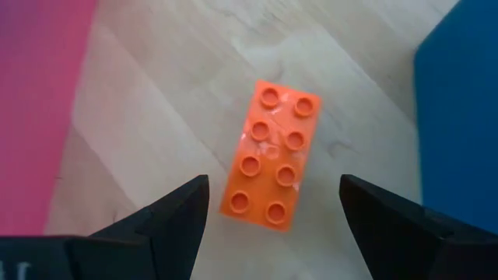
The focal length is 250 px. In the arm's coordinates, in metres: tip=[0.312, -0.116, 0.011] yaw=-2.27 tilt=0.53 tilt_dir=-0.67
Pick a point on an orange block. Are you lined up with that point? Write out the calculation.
Orange block: pixel (271, 154)
Going straight down, the gripper lands at: (274, 184)
Error right in the picture ≈ -0.001 m
Error up in the picture ≈ 0.012 m
Picture right, in the arm's axes = (cos(yaw), sin(yaw)) = (cos(-2.27), sin(-2.27)) = (-0.644, -0.765)
Picture up, in the arm's axes = (-sin(yaw), cos(yaw)) = (0.765, -0.644)
Move = error right × picture right + error up × picture up = -0.001 × (-0.644, -0.765) + 0.012 × (0.765, -0.644) = (0.010, -0.007) m
New position = tip + move = (0.312, -0.116) + (0.010, -0.007) = (0.322, -0.123) m
Length of the move = √(0.010² + (-0.007)²) = 0.012 m
Lined up (within 0.02 m)? 0.012 < 0.02, so yes
